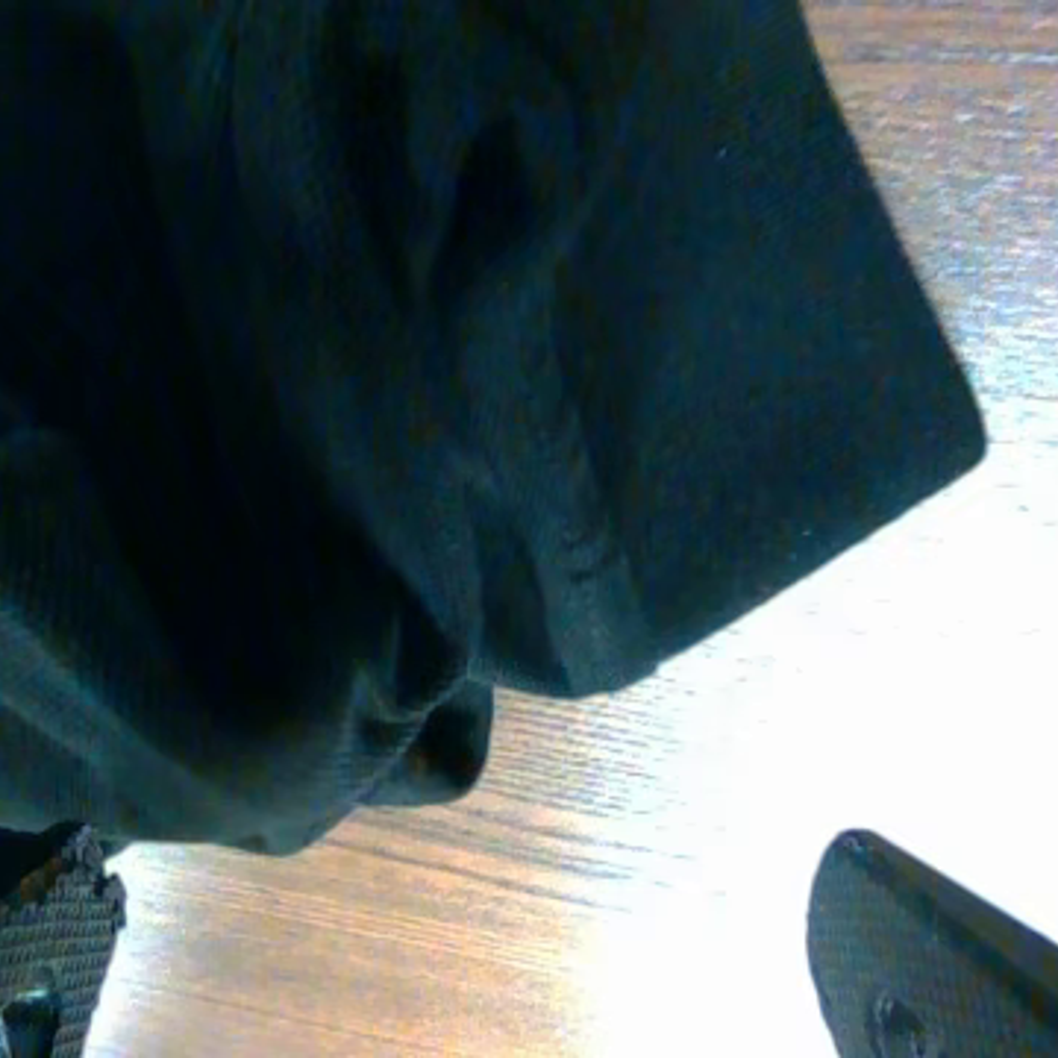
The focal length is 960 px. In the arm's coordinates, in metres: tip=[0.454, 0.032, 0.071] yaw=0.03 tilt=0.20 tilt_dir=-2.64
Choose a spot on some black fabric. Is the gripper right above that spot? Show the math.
Black fabric: pixel (204, 380)
Going straight down, the gripper lands at: (522, 592)
Offset right in the image: about -0.046 m
Offset up in the image: about 0.028 m
Image right, in the arm's axes = (cos(yaw), sin(yaw)) = (cos(0.03), sin(0.03)) = (1.000, 0.030)
Image up, in the arm's axes = (-sin(yaw), cos(yaw)) = (-0.030, 1.000)
Move = offset right * image right + offset up * image up = -0.046 * (1.000, 0.030) + 0.028 * (-0.030, 1.000) = (-0.047, 0.027) m
Goal = tip + move = (0.454, 0.032) + (-0.047, 0.027) = (0.407, 0.059) m
Distance to move = sqrt((-0.047)^2 + 0.027^2) = 0.054 m
Lined up (within 0.02 m)? 0.054 >= 0.02, so no
